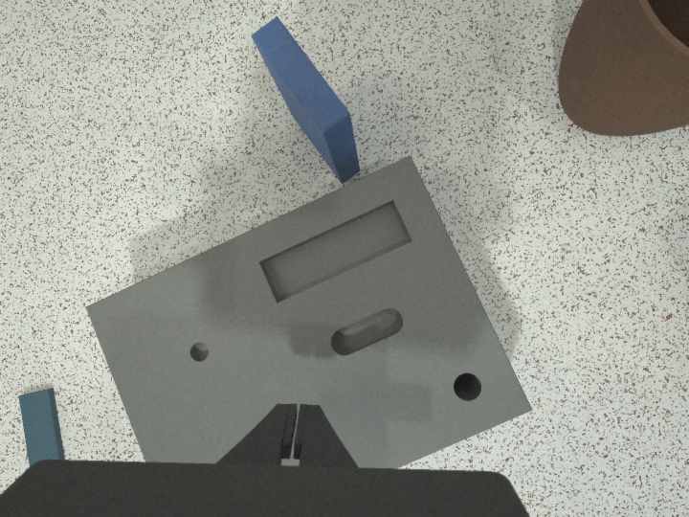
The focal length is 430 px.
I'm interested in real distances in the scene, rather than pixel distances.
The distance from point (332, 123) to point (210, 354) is 10.2cm.
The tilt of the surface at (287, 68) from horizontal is 0°.
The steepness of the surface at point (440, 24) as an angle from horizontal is 0°.
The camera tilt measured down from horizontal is 84°.
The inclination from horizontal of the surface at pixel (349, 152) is 90°.
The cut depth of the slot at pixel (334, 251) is 0.8cm.
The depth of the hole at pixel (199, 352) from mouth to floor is 0.5cm.
